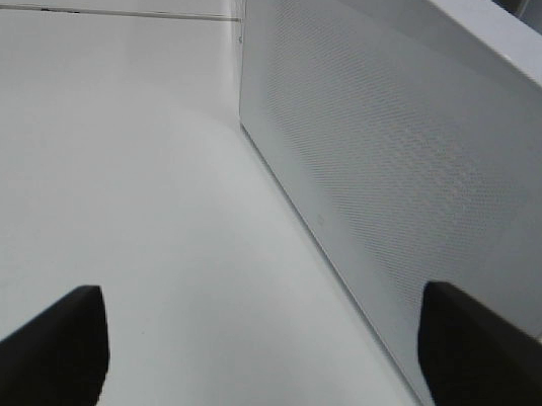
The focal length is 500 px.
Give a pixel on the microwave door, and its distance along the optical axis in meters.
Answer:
[409, 163], 0.287 meters

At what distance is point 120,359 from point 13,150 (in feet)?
0.819

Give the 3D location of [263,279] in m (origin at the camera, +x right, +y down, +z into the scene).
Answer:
(-0.006, 0.063, 0.408)

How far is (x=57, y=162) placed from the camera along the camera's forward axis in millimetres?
478

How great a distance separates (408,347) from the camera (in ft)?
1.134

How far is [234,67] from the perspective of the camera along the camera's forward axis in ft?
1.950

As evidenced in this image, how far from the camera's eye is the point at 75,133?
1.657 ft

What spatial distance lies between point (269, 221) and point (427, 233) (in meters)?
0.181

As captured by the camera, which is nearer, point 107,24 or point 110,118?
point 110,118

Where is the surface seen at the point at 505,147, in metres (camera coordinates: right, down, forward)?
(0.103, -0.025, 0.223)

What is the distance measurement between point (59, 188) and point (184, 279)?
6.08 inches

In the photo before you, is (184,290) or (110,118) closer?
(184,290)

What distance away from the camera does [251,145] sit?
510mm

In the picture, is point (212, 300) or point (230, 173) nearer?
point (212, 300)

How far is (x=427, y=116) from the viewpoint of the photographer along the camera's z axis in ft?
0.861

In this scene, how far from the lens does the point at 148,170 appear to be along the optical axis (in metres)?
0.478

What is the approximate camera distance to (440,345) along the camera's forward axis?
0.362 ft

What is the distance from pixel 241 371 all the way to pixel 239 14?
1.591 feet
